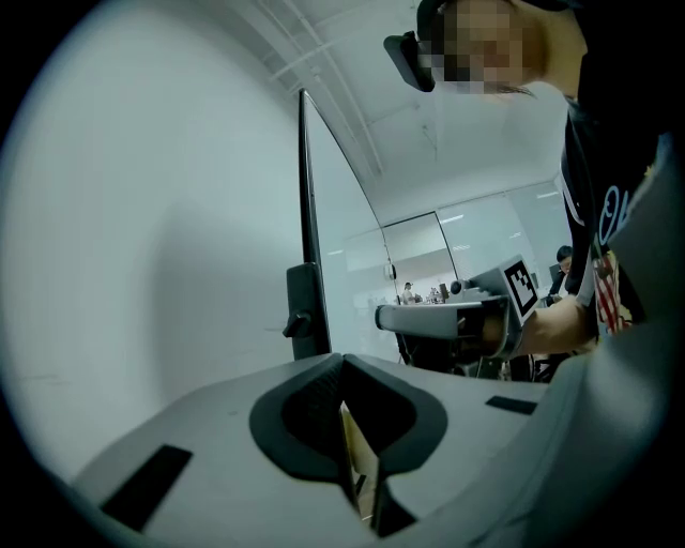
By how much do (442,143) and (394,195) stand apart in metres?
1.28

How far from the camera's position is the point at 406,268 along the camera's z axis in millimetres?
2424

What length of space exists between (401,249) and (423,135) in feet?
6.46

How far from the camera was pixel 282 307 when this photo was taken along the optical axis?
612mm

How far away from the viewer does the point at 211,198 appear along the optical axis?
0.42 metres

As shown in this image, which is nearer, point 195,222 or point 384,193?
point 195,222

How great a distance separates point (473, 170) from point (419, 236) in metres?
1.57

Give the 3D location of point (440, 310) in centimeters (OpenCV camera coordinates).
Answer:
(9.1, 3.6, 13.3)

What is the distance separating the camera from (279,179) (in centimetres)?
79.1

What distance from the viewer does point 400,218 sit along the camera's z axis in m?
2.47

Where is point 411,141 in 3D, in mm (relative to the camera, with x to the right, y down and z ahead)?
(1163, -2161, 2116)

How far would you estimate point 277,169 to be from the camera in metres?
0.79

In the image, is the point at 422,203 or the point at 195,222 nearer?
the point at 195,222

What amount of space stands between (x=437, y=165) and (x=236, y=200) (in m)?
3.14

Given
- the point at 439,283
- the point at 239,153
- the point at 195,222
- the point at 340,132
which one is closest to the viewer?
the point at 195,222

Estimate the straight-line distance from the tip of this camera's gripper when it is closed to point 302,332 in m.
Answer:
0.04

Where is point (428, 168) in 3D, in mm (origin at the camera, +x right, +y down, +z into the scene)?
(1524, -1811, 2330)

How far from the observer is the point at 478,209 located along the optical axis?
1.97 metres

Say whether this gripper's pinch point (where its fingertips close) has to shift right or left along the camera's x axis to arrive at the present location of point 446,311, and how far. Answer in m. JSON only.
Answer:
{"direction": "right", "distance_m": 0.089}

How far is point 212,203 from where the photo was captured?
42.7 cm

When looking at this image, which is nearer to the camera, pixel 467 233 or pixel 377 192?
pixel 467 233

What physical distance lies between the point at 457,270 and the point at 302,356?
2.57m

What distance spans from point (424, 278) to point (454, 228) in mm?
906

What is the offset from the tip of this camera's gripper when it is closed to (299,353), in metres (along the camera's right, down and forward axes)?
(-0.045, 0.020, 0.023)

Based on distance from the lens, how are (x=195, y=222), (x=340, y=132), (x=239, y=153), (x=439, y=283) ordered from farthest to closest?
(x=439, y=283) → (x=340, y=132) → (x=239, y=153) → (x=195, y=222)

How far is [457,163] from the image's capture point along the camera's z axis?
2.12 metres

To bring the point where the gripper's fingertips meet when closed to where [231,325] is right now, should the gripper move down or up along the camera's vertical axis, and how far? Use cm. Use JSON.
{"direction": "down", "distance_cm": 10.5}
